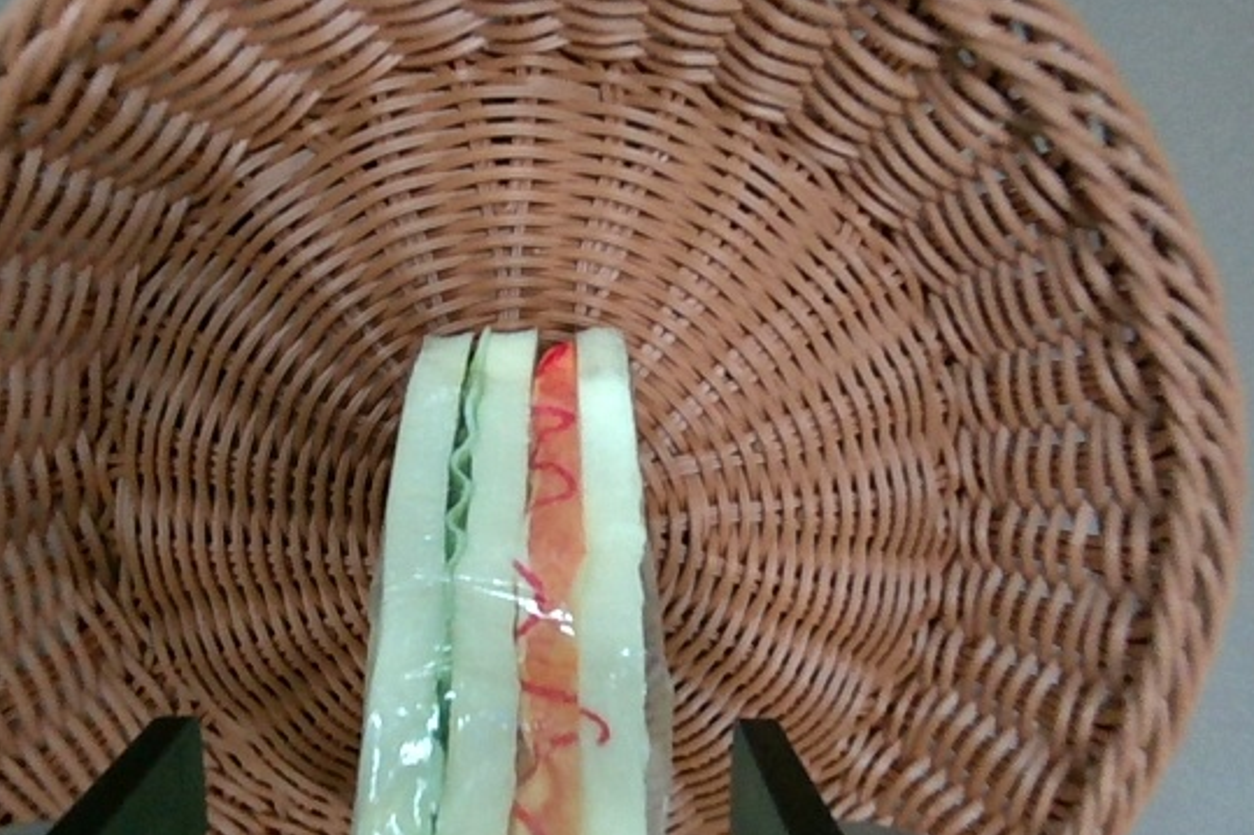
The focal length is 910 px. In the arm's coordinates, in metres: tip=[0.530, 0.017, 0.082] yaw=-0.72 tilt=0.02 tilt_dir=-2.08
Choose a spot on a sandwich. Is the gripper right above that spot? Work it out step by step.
Sandwich: at (515, 689)
Where the gripper would land: (474, 733)
Gap right in the picture ≈ 0.008 m
Gap up in the picture ≈ 0.008 m
Picture right, in the arm's axes = (cos(yaw), sin(yaw)) = (cos(-0.72), sin(-0.72)) = (0.752, -0.659)
Picture up, in the arm's axes = (-sin(yaw), cos(yaw)) = (0.659, 0.752)
Move = gap right * picture right + gap up * picture up = 0.008 * (0.752, -0.659) + 0.008 * (0.659, 0.752) = (0.011, 0.001) m
Goal = tip + move = (0.530, 0.017) + (0.011, 0.001) = (0.541, 0.018) m
Distance to move = sqrt(0.011^2 + 0.001^2) = 0.011 m
Lined up (within 0.02 m)? 0.011 < 0.02, so yes
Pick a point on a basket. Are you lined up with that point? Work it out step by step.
Basket: at (908, 294)
Where the gripper would land: (474, 733)
Gap right in the picture ≈ 0.105 m
Gap up in the picture ≈ 0.075 m
Picture right, in the arm's axes = (cos(yaw), sin(yaw)) = (cos(-0.72), sin(-0.72)) = (0.752, -0.659)
Picture up, in the arm's axes = (-sin(yaw), cos(yaw)) = (0.659, 0.752)
Move = gap right * picture right + gap up * picture up = 0.105 * (0.752, -0.659) + 0.075 * (0.659, 0.752) = (0.128, -0.013) m
Goal = tip + move = (0.530, 0.017) + (0.128, -0.013) = (0.658, 0.004) m
Distance to move = sqrt(0.128^2 + (-0.013)^2) = 0.129 m
Lined up (within 0.02 m)? 0.129 >= 0.02, so no
